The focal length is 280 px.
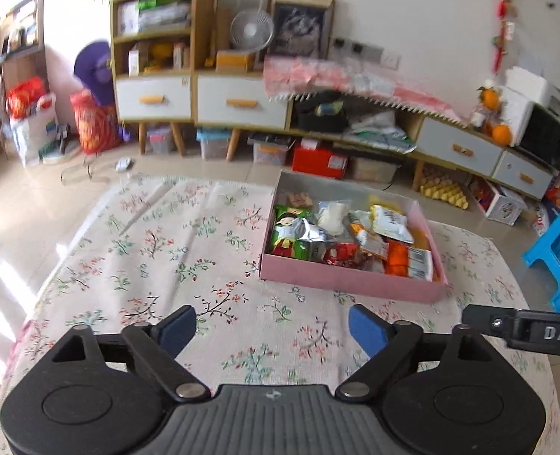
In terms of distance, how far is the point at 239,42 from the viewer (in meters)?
0.934

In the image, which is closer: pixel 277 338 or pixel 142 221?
pixel 277 338

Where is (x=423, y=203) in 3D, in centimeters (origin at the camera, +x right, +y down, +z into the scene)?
(65.1, -11.7, 114.8)

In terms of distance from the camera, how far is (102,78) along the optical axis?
0.933m

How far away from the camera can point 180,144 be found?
115.7 cm

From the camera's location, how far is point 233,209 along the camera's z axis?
425 millimetres

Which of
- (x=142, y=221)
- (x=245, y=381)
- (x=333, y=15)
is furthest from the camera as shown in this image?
(x=333, y=15)

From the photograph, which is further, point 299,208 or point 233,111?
point 233,111

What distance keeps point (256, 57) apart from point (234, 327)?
1082 mm

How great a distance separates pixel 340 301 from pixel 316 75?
0.892 m

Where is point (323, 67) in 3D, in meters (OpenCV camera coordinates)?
(0.172, -0.621, 0.946)

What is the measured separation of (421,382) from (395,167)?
48.10 inches

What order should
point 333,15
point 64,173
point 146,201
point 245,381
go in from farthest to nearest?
point 64,173 > point 333,15 > point 146,201 > point 245,381

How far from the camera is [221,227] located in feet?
1.295

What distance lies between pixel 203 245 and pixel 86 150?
4.183 feet

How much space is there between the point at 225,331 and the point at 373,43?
129.3cm

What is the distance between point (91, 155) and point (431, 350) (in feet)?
5.084

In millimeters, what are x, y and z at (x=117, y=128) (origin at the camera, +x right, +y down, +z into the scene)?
(-806, -509, 1164)

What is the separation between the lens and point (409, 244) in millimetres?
366

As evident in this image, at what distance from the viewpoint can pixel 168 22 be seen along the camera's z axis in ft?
2.512

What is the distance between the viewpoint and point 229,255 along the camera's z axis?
14.02 inches

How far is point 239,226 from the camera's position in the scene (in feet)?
1.314

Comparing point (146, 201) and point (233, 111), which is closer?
point (146, 201)
